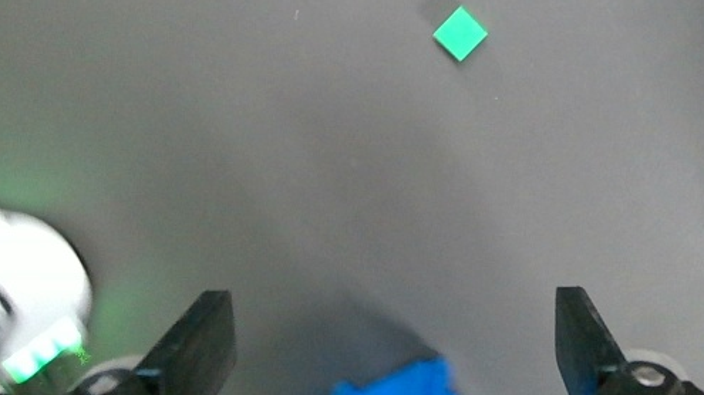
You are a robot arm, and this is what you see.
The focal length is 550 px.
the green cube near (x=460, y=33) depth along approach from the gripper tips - 37.3 cm
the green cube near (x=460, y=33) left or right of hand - right
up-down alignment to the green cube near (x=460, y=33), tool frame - 11.0 cm up
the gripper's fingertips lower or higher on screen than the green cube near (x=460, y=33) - lower
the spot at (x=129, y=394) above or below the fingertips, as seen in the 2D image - below
